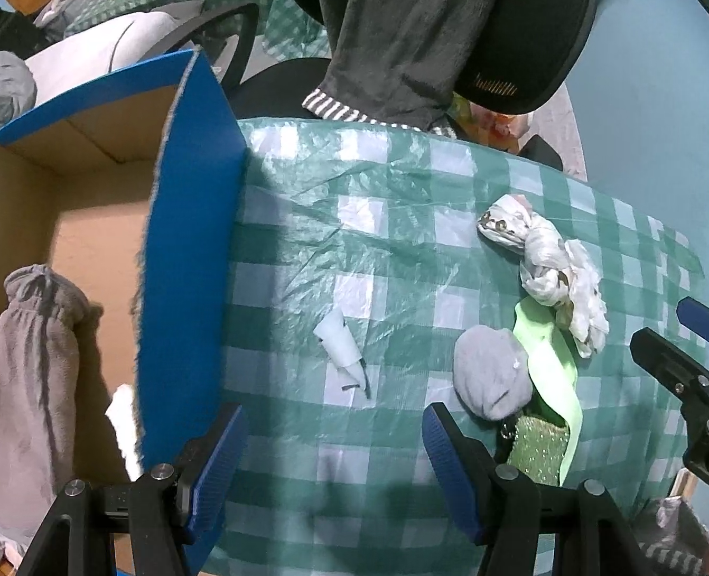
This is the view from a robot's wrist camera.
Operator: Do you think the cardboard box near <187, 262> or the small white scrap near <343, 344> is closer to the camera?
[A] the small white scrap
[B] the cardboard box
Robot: B
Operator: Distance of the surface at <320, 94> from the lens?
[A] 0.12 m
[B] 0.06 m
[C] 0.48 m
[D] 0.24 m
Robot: C
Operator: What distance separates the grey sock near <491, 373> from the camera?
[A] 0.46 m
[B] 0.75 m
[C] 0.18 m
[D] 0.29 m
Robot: C
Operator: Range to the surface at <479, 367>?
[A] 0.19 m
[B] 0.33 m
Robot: A
